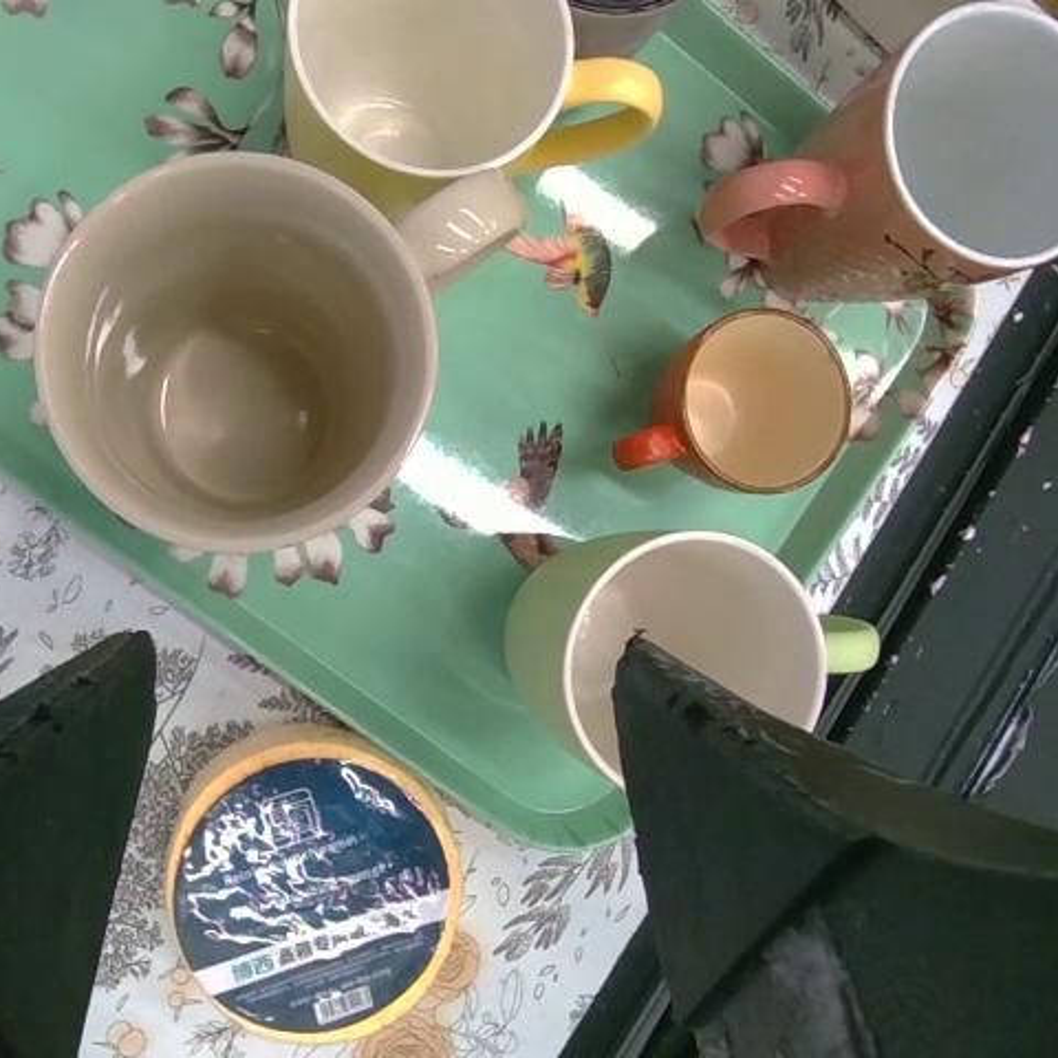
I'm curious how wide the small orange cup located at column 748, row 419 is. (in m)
Best guess: 0.069 meters.
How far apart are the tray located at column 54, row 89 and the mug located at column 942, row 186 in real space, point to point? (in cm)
Close to 32.2 centimeters.
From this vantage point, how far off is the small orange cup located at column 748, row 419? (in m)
0.333 meters.
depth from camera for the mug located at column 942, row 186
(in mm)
Estimated at 332 millimeters.
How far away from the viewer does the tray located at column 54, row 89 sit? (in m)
I'd estimate 0.346 meters.
